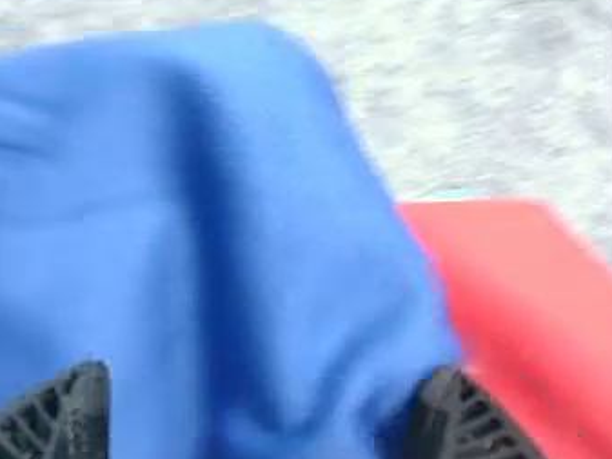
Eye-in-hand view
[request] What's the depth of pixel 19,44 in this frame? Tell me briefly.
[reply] Pixel 19,44 appears at a camera distance of 0.266 metres.
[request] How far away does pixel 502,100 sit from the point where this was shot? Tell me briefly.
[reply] Pixel 502,100 has a depth from the camera of 0.271 metres.
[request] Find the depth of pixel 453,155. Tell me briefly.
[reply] The camera's distance to pixel 453,155 comes out to 0.262 metres.
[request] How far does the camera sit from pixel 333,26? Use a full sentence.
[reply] In this image, the depth of pixel 333,26 is roughly 0.278 metres.
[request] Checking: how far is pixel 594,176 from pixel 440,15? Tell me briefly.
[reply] The distance separating pixel 594,176 and pixel 440,15 is roughly 0.072 metres.
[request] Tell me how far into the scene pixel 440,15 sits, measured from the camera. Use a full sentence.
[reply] Relative to the camera, pixel 440,15 sits at a depth of 0.283 metres.
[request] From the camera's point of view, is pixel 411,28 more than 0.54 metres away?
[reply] no
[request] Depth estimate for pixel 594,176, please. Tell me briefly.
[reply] Looking through the camera, pixel 594,176 is about 0.263 metres away.
